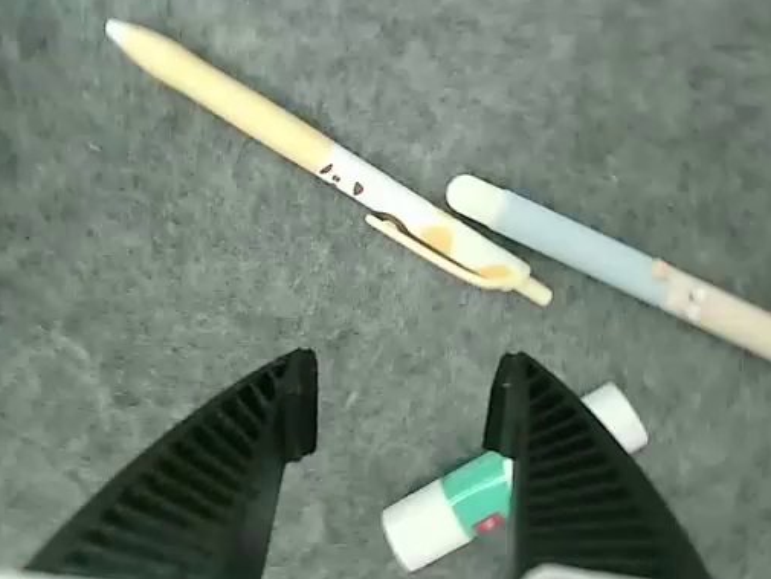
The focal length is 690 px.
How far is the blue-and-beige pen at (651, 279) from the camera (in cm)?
20.4
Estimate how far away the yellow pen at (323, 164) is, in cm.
19.6
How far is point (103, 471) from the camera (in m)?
0.211
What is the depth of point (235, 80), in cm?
19.1
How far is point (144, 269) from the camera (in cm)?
20.2
